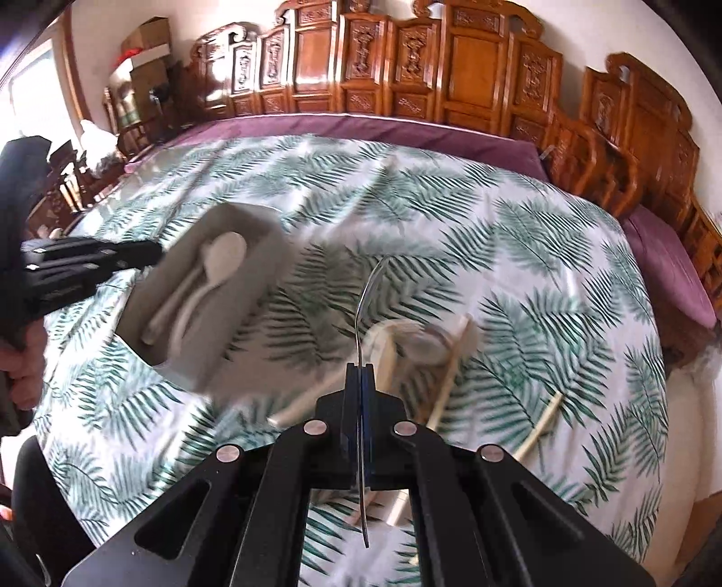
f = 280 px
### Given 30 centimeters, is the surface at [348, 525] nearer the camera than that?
yes

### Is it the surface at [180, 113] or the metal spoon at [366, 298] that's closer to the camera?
the metal spoon at [366, 298]

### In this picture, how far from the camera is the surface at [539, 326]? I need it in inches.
9.7 inches

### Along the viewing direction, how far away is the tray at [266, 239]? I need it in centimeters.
25.7 centimeters

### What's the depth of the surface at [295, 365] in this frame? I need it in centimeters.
23.7 centimeters

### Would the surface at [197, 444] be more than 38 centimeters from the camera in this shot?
no

